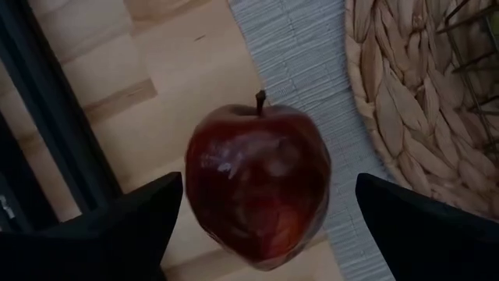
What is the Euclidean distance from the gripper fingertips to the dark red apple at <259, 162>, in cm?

1.4 centimetres

